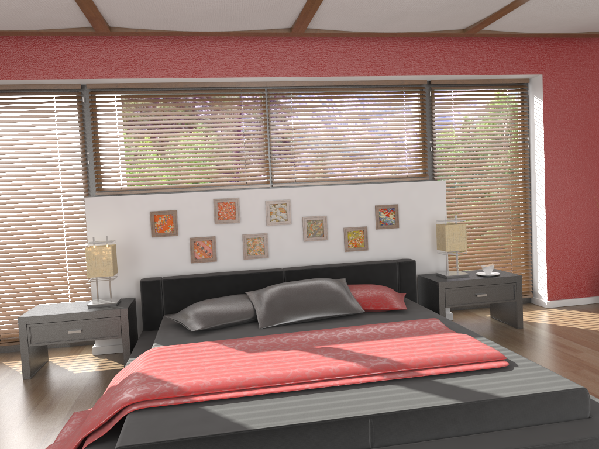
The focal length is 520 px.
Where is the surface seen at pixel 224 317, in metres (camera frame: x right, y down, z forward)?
(-0.48, 0.59, 3.33)

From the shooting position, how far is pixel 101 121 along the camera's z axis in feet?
13.8

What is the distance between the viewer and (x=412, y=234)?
436 cm

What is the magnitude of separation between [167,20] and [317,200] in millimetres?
1727

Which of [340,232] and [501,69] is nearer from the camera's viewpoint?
[340,232]

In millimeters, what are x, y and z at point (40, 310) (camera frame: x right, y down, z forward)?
(-1808, 603, 3623)

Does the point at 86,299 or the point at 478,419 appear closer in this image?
the point at 478,419

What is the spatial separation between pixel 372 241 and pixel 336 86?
4.54ft

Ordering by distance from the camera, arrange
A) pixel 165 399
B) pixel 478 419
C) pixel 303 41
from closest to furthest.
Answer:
pixel 478 419, pixel 165 399, pixel 303 41

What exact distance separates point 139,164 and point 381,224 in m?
2.06

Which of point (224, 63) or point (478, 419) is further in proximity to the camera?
point (224, 63)

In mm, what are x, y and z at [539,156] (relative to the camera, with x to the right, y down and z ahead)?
(2182, -621, 4726)

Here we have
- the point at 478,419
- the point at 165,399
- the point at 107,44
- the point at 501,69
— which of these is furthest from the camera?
the point at 501,69

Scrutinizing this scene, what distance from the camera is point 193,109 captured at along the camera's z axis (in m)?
4.26

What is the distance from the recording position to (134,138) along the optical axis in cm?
426

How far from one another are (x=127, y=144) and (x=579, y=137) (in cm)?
396

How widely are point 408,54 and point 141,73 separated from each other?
219cm

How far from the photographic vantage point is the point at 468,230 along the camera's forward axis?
15.6ft

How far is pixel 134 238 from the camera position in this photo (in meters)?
3.97

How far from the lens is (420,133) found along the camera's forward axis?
182 inches

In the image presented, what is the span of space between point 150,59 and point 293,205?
5.22ft

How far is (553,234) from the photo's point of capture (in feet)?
15.4

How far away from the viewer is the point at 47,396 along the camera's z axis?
315 cm
